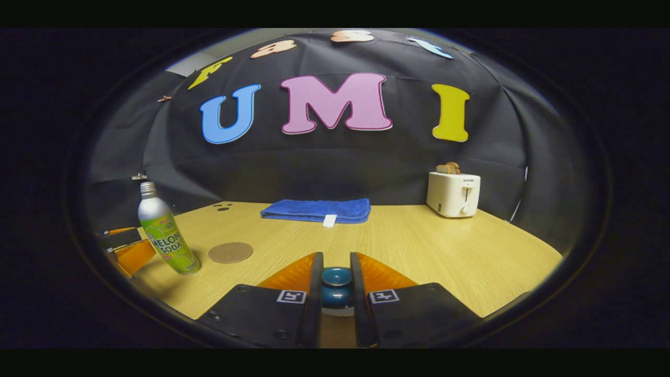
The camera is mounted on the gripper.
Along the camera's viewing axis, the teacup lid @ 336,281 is 4.0 inches out.
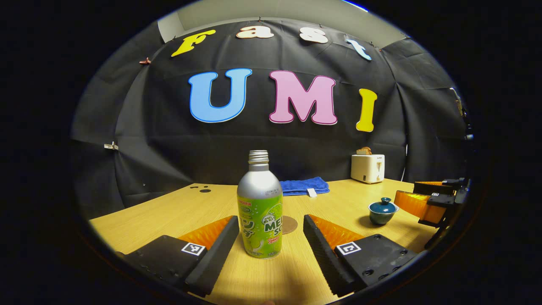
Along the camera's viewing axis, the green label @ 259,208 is 6.1 inches out.
